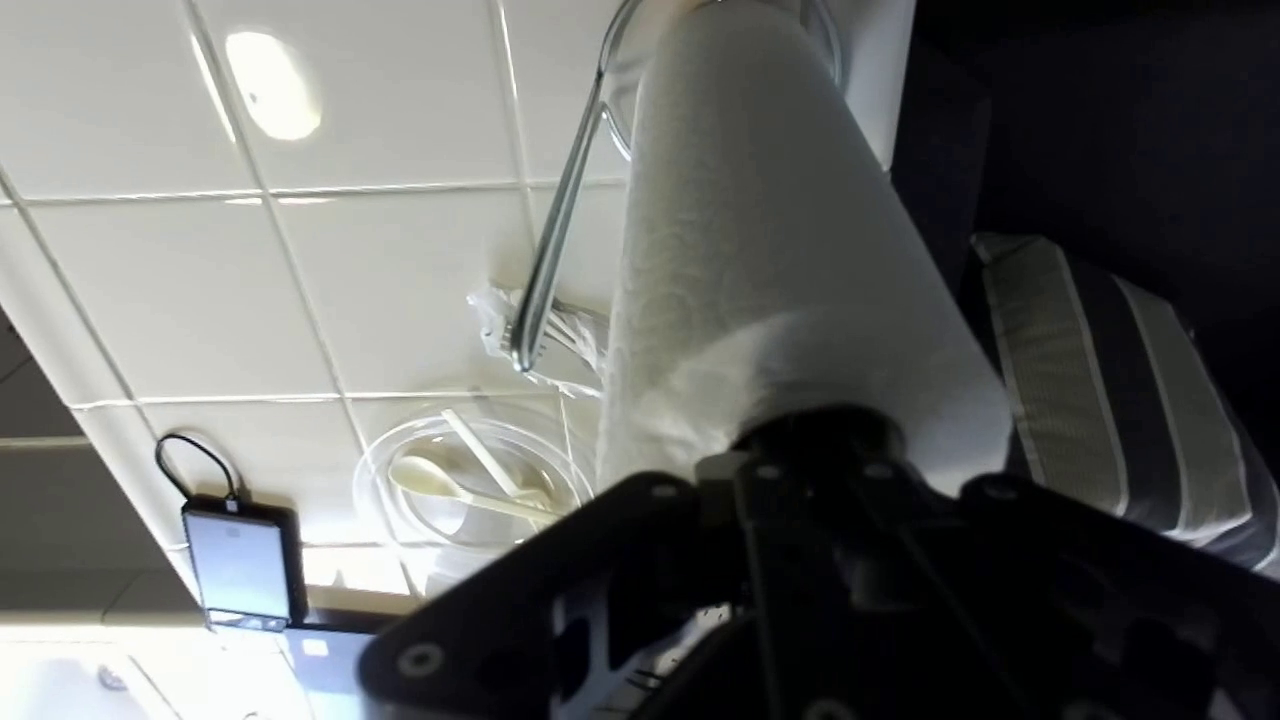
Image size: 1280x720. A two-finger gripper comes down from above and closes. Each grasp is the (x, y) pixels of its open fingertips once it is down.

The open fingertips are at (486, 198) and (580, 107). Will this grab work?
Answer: No

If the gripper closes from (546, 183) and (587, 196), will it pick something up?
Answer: Yes

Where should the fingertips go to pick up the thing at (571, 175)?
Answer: [[533, 155], [607, 209]]

